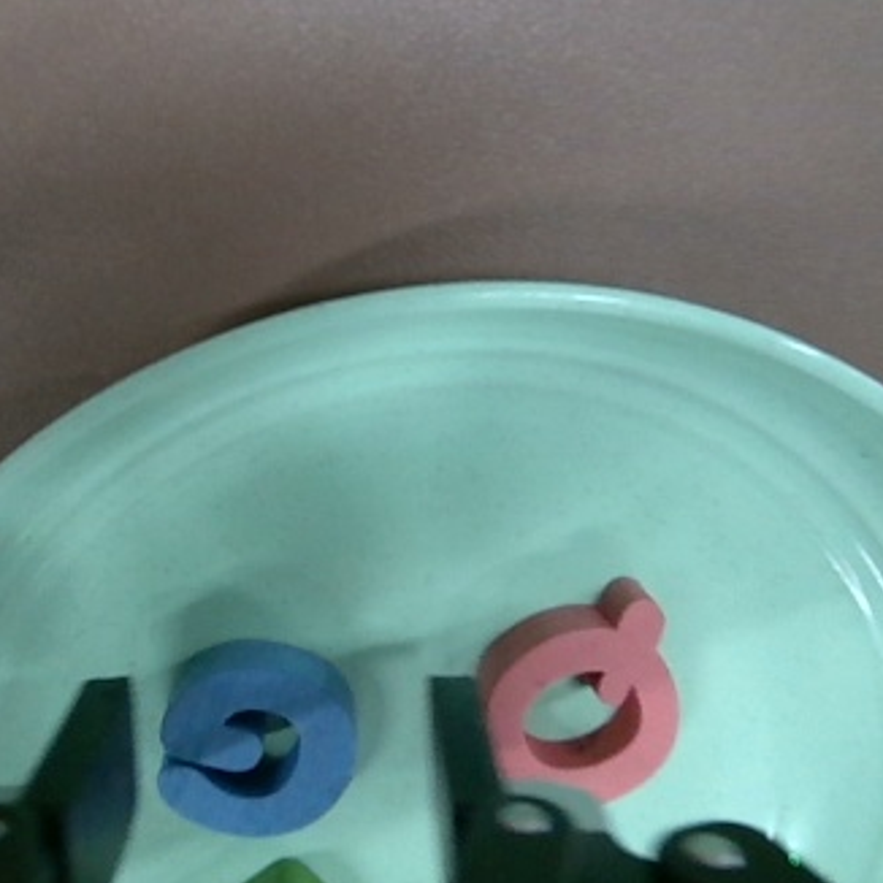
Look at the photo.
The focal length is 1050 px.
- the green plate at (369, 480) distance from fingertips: 4.2 cm.
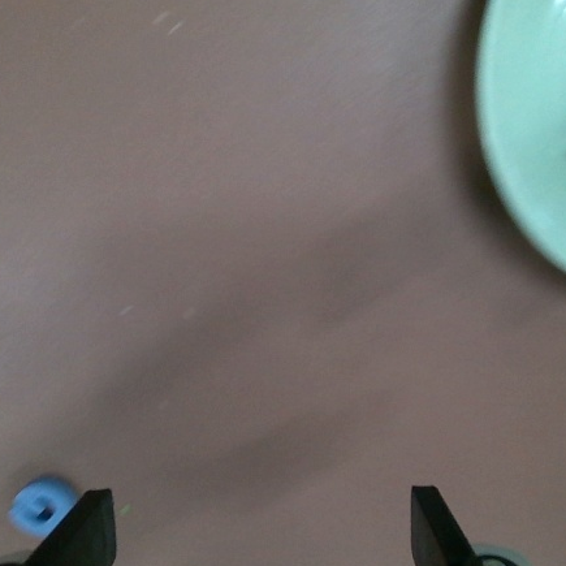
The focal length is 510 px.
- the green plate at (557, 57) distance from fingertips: 21.8 cm.
